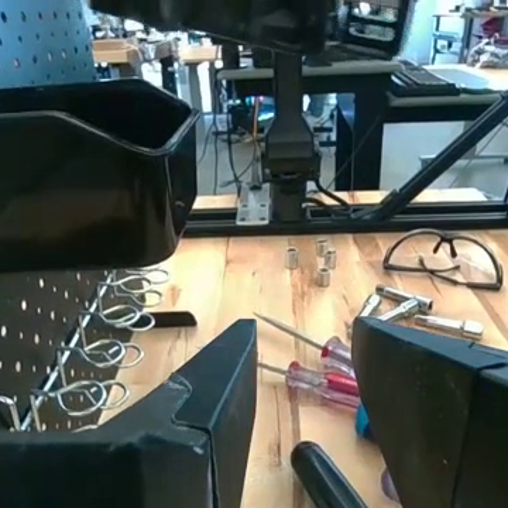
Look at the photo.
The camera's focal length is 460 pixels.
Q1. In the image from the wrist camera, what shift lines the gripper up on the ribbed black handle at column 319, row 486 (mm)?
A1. right: 23 millimetres, down: 203 millimetres

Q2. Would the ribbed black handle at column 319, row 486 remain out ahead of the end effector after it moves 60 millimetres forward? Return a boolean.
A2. true

